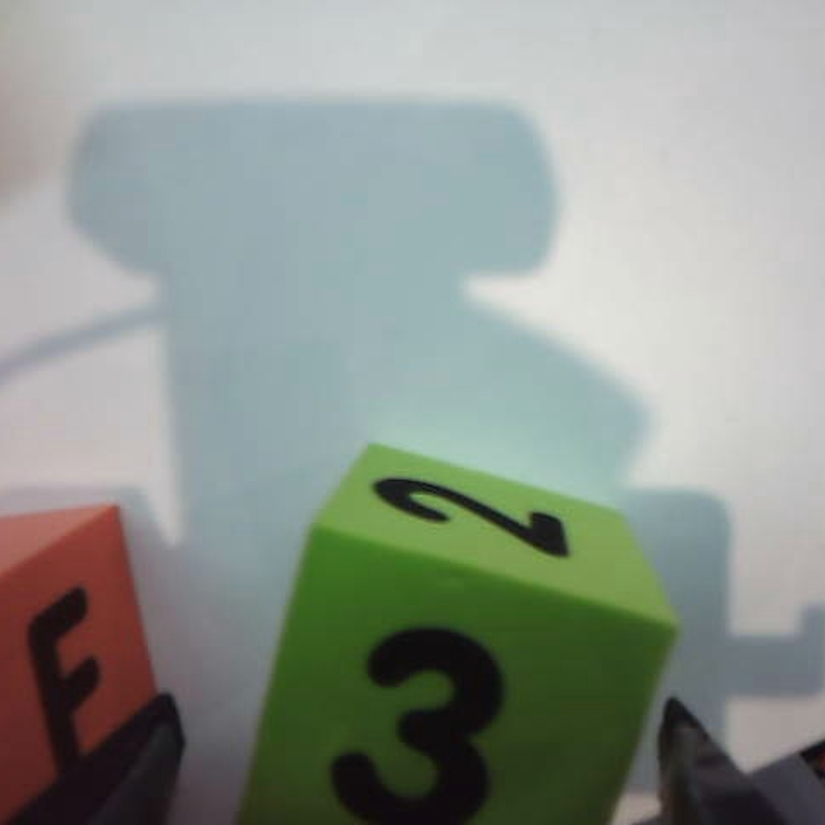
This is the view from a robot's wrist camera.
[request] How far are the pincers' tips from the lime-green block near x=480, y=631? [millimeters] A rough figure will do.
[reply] 14 mm
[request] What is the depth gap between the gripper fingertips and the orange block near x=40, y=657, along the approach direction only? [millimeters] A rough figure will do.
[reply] 18 mm
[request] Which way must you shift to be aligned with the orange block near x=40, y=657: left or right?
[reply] left
